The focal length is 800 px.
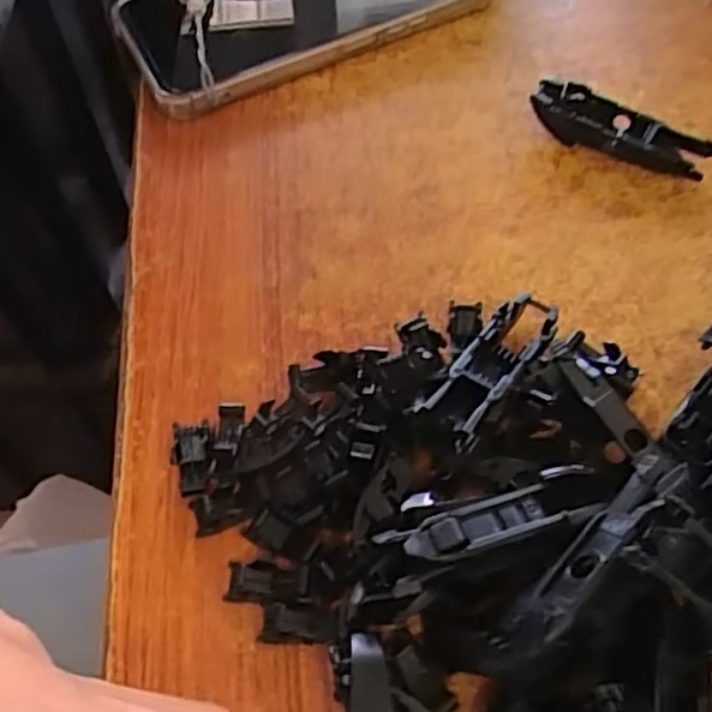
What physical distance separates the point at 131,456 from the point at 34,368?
401 millimetres

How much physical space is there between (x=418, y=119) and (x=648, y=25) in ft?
0.39

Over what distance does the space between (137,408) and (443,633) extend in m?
0.13

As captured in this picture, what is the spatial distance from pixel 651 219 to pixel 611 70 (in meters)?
0.08

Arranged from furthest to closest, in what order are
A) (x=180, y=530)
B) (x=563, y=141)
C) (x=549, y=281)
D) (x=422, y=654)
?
(x=563, y=141), (x=549, y=281), (x=180, y=530), (x=422, y=654)

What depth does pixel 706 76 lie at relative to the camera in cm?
34.4

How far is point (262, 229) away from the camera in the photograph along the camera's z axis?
31.2 cm

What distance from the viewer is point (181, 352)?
0.934 ft

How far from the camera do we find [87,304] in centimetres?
57.4

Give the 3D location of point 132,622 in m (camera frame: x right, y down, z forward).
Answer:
(-0.066, 0.079, 0.236)

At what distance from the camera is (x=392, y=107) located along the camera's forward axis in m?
0.35

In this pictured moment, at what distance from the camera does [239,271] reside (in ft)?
0.99

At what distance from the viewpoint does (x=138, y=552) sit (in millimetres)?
246

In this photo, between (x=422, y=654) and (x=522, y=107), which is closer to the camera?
(x=422, y=654)

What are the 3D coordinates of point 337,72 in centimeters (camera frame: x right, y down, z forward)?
(-0.8, -12.7, 35.7)

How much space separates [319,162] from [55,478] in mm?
511

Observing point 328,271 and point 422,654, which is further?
point 328,271

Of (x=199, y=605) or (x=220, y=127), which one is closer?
(x=199, y=605)

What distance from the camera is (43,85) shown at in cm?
56.4

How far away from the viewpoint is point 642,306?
29.0cm

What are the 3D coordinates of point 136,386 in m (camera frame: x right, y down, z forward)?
(-0.077, 0.011, 0.278)

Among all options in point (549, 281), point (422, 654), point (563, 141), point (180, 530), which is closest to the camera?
point (422, 654)

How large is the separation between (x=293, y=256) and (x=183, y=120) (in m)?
0.09
